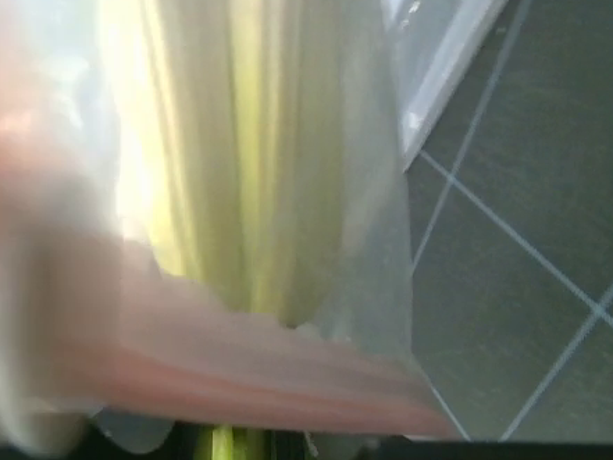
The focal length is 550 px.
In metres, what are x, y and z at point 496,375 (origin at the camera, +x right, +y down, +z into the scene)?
(0.094, 0.072, 0.274)

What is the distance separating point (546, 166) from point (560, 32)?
54 mm

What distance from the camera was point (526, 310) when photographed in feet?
0.840

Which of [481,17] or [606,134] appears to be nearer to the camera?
[606,134]

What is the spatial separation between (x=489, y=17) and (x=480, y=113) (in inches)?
1.72

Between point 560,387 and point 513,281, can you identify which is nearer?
point 560,387

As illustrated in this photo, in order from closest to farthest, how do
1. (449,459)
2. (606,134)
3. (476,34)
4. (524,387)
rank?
(449,459), (606,134), (524,387), (476,34)

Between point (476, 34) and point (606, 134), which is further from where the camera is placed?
point (476, 34)

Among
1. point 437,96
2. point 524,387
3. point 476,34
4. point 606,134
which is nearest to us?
point 606,134

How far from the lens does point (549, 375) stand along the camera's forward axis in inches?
9.64

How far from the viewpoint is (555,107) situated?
0.240 meters

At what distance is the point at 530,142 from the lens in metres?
0.252

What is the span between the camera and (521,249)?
0.258 meters

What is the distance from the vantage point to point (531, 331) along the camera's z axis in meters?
0.254

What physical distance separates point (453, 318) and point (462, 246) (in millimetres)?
40

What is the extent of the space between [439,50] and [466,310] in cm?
13.9

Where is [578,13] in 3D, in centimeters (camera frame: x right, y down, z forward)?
(10.6, -8.5, 22.9)

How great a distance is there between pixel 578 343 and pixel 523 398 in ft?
0.140

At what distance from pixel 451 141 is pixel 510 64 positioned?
50 millimetres

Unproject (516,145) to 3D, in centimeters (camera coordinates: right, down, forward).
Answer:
(9.4, -3.8, 25.9)

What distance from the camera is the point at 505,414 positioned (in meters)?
0.268

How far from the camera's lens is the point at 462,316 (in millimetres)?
296

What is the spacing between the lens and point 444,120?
304 millimetres
